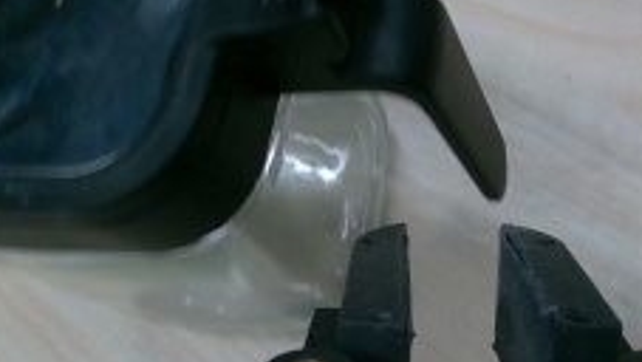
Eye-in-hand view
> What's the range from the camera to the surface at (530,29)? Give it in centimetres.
17.4 centimetres
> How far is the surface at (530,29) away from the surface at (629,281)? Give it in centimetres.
7.8 centimetres
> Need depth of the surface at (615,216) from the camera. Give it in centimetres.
14.3 centimetres
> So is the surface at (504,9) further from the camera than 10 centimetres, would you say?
yes
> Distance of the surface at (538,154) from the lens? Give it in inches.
6.2 inches
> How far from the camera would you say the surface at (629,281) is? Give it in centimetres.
13.6 centimetres
